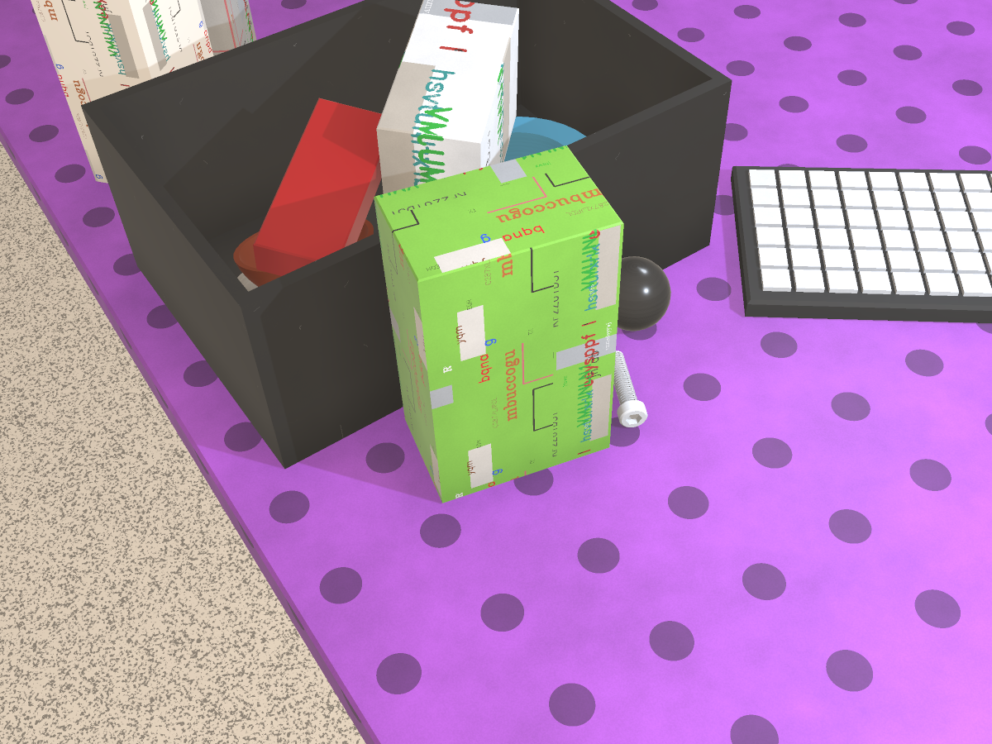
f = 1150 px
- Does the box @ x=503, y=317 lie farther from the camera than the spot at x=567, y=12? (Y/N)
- N
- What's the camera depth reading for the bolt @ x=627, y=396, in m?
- about 0.624 metres
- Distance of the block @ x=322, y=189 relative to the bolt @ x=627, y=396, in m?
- about 0.196 metres
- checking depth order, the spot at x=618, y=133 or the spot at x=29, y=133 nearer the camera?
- the spot at x=618, y=133
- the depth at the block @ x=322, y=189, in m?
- about 0.608 metres
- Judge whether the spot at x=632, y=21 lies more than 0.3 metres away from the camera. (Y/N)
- Y
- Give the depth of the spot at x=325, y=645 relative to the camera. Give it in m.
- about 0.541 metres
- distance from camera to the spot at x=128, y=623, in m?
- about 1.358 metres
